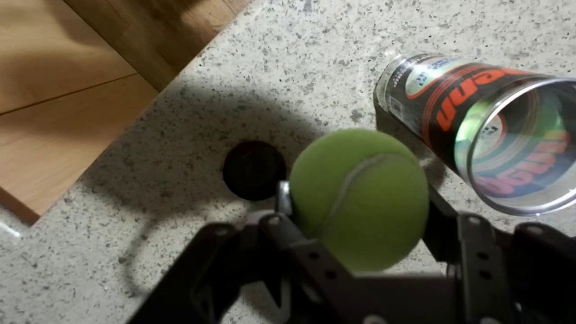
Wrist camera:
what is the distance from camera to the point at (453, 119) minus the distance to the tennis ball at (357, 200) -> 6.6 cm.
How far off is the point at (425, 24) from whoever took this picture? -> 35.1 cm.
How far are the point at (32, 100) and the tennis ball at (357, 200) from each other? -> 75.4 cm.
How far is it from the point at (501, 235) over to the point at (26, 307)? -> 60.9 cm.
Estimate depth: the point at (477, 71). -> 21.3 cm.
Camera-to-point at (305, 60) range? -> 36.4 cm.
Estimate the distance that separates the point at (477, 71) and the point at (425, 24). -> 16.5 cm.
